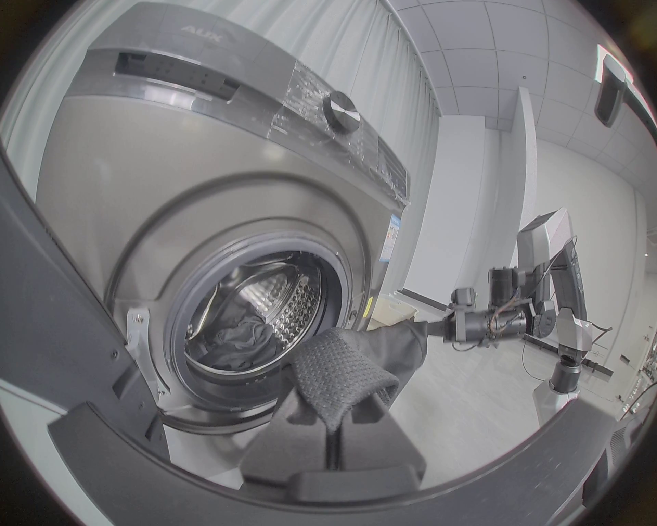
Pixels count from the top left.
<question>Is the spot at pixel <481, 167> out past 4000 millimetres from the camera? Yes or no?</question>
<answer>No</answer>
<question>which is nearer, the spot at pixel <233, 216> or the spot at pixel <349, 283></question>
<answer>The spot at pixel <233, 216></answer>
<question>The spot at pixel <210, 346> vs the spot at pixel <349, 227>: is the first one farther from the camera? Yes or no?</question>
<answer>Yes</answer>
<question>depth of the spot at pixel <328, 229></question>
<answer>267 millimetres</answer>
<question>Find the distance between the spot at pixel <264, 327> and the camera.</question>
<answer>530 millimetres</answer>
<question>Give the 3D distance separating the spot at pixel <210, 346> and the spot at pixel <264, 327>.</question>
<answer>173 millimetres</answer>
